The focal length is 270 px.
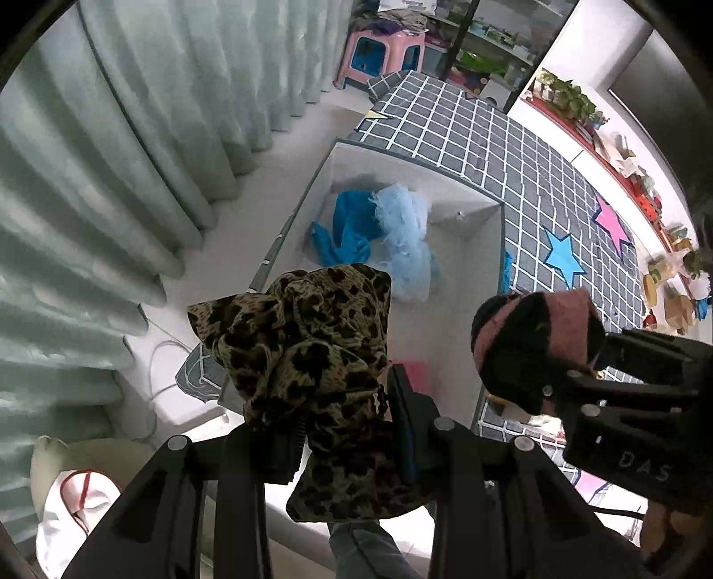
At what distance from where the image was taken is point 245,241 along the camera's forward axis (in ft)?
2.943

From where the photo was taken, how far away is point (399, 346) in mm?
300

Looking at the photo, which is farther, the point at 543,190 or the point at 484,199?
the point at 543,190

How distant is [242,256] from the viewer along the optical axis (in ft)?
2.896

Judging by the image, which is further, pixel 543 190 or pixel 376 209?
pixel 543 190

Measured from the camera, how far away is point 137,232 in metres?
0.557

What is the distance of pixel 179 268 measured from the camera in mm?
815

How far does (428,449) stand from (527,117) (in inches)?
76.50

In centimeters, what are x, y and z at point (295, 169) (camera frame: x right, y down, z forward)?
(-21.9, -54.3, 99.6)

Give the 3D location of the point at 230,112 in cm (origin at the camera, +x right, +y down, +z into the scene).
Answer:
(-37.6, -59.8, 64.4)

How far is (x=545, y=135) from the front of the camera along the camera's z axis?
3.836ft

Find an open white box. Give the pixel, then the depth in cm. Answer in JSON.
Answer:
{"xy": [490, 276], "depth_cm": 25.5}

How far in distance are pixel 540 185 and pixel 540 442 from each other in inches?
18.90

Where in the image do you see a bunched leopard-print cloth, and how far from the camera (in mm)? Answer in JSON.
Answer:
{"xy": [303, 356], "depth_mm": 73}

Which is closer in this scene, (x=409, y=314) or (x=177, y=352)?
(x=409, y=314)

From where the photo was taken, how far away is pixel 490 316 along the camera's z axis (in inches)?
4.98

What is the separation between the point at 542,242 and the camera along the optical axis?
0.382 m

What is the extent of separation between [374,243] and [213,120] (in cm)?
69.1

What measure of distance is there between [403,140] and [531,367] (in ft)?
1.376
